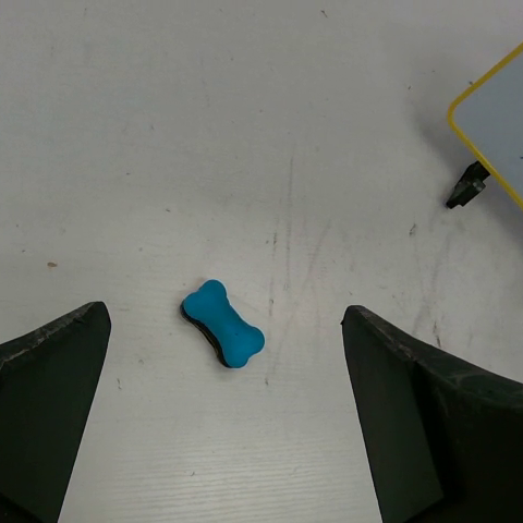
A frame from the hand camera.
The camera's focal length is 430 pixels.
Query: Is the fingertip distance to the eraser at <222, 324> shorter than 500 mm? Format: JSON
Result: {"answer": true}
